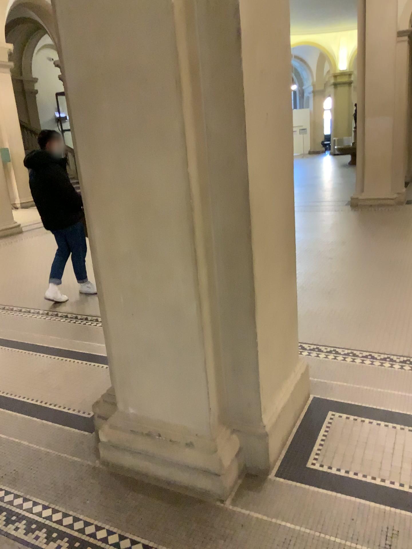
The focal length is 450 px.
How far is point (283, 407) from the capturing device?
239 centimetres

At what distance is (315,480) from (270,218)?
4.00 feet

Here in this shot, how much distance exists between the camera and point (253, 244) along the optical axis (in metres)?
1.96

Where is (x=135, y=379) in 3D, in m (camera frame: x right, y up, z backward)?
(-0.34, -0.54, -2.22)

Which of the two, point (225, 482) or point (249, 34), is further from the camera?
point (225, 482)

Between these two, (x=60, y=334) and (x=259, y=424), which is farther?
(x=60, y=334)

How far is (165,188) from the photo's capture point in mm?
1835

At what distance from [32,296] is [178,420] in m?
3.33

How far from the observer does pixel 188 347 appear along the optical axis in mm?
2014

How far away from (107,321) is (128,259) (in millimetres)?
356

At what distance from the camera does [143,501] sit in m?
2.04

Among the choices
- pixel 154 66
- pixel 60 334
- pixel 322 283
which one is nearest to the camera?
pixel 154 66

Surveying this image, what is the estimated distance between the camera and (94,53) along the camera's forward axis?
1.80 metres

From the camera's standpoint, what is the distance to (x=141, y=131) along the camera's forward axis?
1803mm

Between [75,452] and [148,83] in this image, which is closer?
[148,83]

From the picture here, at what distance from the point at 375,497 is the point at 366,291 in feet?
8.77

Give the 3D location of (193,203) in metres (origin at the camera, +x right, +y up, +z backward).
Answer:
(-0.05, 0.26, -1.85)

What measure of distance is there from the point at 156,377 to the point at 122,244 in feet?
2.13

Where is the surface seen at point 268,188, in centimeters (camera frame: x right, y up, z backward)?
(29, 37, -208)

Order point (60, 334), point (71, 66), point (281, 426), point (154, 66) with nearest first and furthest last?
point (154, 66) < point (71, 66) < point (281, 426) < point (60, 334)

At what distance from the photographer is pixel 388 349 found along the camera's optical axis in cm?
323

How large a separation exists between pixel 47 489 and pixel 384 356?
2249 millimetres

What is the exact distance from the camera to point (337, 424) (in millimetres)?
2459
